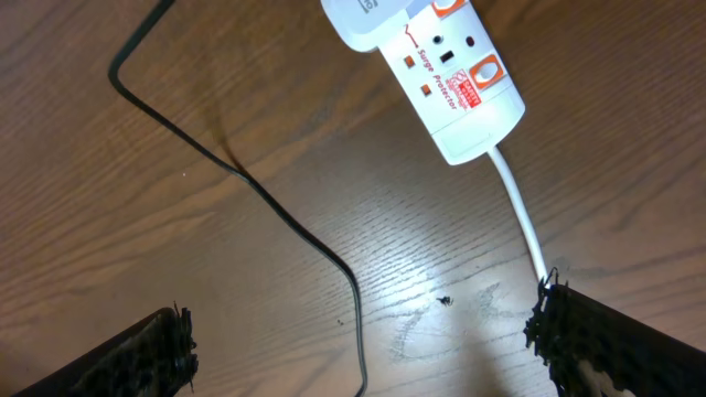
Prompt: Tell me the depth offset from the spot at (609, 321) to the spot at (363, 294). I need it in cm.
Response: Just about 26.5 centimeters.

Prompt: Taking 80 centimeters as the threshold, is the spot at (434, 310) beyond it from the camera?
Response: nope

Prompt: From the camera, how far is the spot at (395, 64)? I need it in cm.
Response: Somewhere near 24.7 centimeters.

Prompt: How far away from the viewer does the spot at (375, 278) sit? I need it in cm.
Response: The camera is 32.7 centimeters from the spot at (375, 278).

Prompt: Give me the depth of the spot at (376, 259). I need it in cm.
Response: That's 32.1 centimeters.

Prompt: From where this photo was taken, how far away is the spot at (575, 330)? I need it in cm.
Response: 7.6 centimeters from the camera.

